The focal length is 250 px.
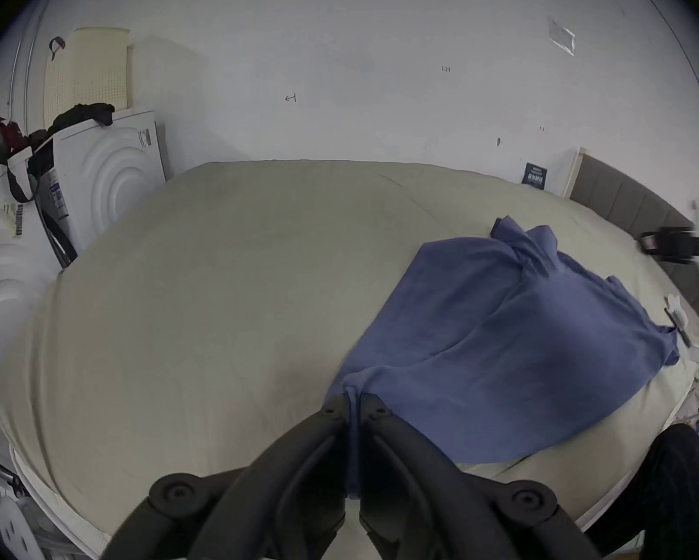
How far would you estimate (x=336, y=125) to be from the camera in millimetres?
921

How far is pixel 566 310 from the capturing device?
273 mm

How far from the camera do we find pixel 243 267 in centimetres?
32.4

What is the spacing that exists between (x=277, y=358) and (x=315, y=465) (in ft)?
0.56

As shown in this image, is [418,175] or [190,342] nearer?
[190,342]

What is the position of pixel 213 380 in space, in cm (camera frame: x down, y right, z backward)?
(9.1, -12.7, -19.3)

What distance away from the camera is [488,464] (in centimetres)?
14.1

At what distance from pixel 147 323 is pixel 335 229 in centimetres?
31.9

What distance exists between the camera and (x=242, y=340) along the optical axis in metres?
0.23

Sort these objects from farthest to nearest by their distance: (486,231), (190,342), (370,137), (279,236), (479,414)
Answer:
(370,137) > (486,231) > (279,236) > (190,342) > (479,414)

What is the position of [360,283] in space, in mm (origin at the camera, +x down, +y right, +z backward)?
(4, 13, -306)

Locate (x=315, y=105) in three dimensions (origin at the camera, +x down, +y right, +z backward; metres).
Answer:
(-0.733, -0.148, -0.862)

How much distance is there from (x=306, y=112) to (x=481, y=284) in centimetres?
98.4

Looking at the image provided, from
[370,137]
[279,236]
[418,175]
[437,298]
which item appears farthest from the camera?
[370,137]

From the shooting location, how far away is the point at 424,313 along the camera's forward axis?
269mm

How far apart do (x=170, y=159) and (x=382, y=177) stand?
104.0 cm

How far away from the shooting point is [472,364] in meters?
0.21

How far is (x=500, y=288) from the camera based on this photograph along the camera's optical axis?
30.0cm

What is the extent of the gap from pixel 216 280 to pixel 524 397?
0.39 metres

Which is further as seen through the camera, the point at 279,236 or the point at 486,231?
the point at 486,231

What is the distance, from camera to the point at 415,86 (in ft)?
2.68

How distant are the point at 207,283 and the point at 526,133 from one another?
1482mm

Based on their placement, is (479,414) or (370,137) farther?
(370,137)
